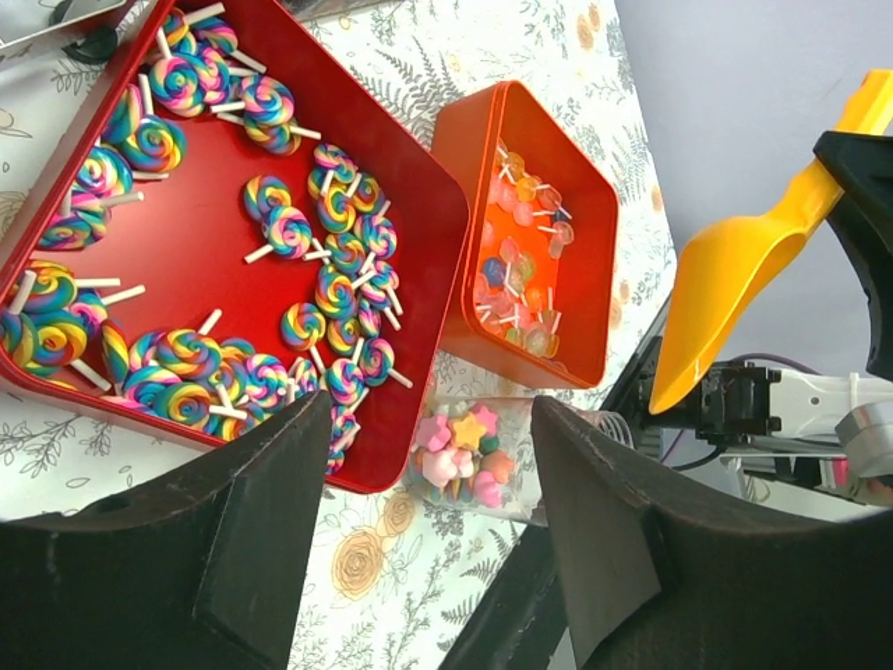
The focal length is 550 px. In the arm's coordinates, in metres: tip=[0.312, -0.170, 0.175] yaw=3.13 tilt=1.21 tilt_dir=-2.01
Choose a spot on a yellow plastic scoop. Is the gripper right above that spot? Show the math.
Yellow plastic scoop: at (727, 264)
Where the gripper would land: (208, 408)
Gap right in the picture ≈ 0.179 m
Gap up in the picture ≈ 0.073 m
Picture right, in the arm's axes = (cos(yaw), sin(yaw)) = (cos(3.13), sin(3.13)) = (-1.000, 0.012)
Picture up, in the arm's axes = (-sin(yaw), cos(yaw)) = (-0.012, -1.000)
Move = gap right × picture right + gap up × picture up = 0.179 × (-1.000, 0.012) + 0.073 × (-0.012, -1.000) = (-0.180, -0.071) m
New position = tip + move = (0.312, -0.170) + (-0.180, -0.071) = (0.132, -0.241) m
Length of the move = √((-0.180)² + (-0.071)²) = 0.193 m
Lined up (within 0.02 m)? 0.193 ≥ 0.02, so no
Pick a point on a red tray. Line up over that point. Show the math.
Red tray: at (177, 243)
Where the gripper would land: (208, 408)
Gap right in the picture ≈ -0.009 m
Gap up in the picture ≈ 0.076 m
Picture right, in the arm's axes = (cos(yaw), sin(yaw)) = (cos(3.13), sin(3.13)) = (-1.000, 0.012)
Picture up, in the arm's axes = (-sin(yaw), cos(yaw)) = (-0.012, -1.000)
Move = gap right × picture right + gap up × picture up = -0.009 × (-1.000, 0.012) + 0.076 × (-0.012, -1.000) = (0.008, -0.076) m
New position = tip + move = (0.312, -0.170) + (0.008, -0.076) = (0.320, -0.246) m
Length of the move = √(0.008² + (-0.076)²) = 0.076 m
Already lined up (within 0.02 m)? 0.076 ≥ 0.02, so no
